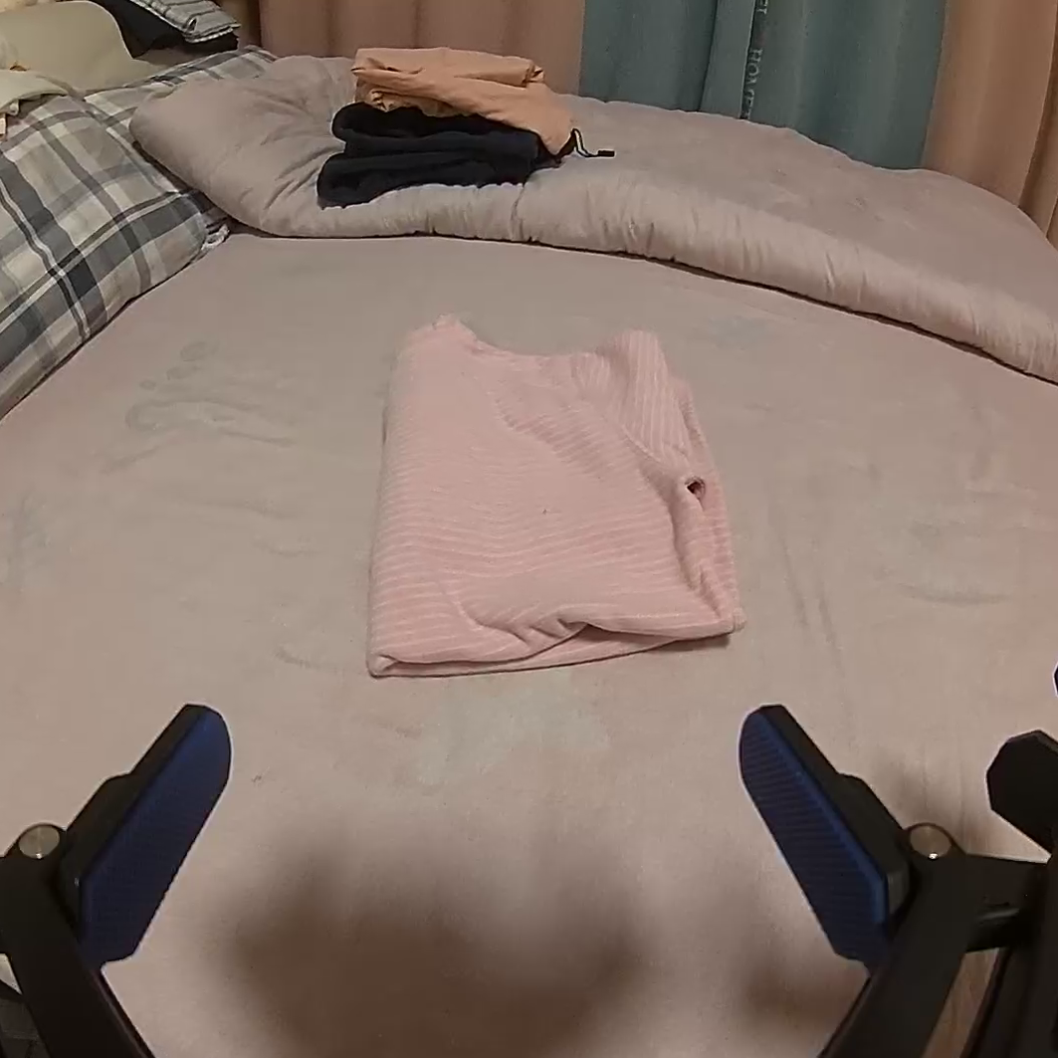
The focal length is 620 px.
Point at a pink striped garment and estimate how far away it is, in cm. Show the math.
Location: (552, 518)
Edge pixels: (381, 497), (721, 492)
Apparent size = sqrt((721 - 381)^2 + (497 - 492)^2) = 340 px
True size: about 17.1 cm
Distance = focal length * true size / apparent size = 620 * 17.1 / 340 = 31.2 cm
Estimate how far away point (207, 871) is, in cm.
20.4
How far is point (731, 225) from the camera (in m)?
0.57
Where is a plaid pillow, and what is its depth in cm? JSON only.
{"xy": [0, 293], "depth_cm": 38.9}
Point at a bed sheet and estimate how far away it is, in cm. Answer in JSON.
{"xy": [503, 922], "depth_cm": 19.7}
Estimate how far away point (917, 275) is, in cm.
51.7
